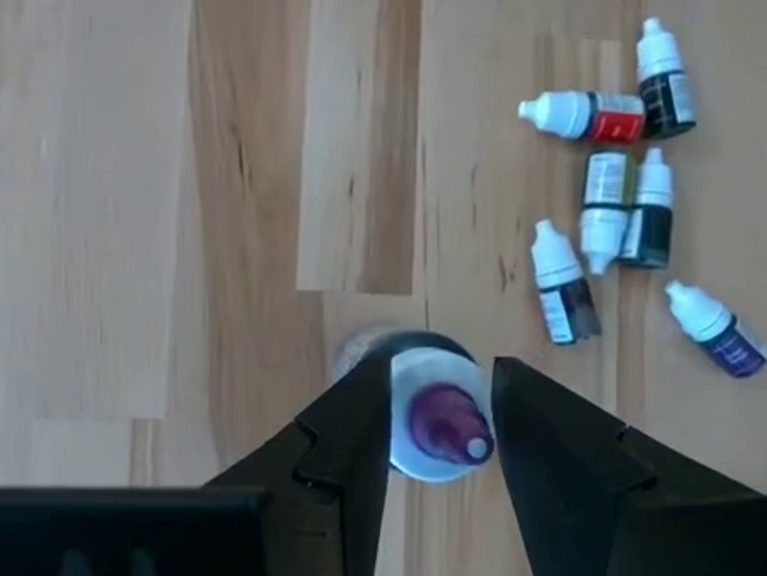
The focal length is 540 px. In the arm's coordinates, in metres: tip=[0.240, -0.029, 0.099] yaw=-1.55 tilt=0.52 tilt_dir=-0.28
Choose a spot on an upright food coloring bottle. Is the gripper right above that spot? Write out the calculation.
Upright food coloring bottle: pixel (439, 427)
Where the gripper would land: (452, 384)
Offset right in the picture ≈ -0.004 m
Offset up in the picture ≈ -0.008 m
Picture right, in the arm's axes = (cos(yaw), sin(yaw)) = (cos(-1.55), sin(-1.55)) = (0.021, -1.000)
Picture up, in the arm's axes = (-sin(yaw), cos(yaw)) = (1.000, 0.021)
Move = offset right · picture right + offset up · picture up = -0.004 · (0.021, -1.000) + (-0.008) · (1.000, 0.021) = (-0.008, 0.004) m
New position = tip + move = (0.240, -0.029) + (-0.008, 0.004) = (0.232, -0.025) m
Distance to move = √((-0.008)² + 0.004²) = 0.009 m
Lined up (within 0.02 m)? 0.009 < 0.02, so yes
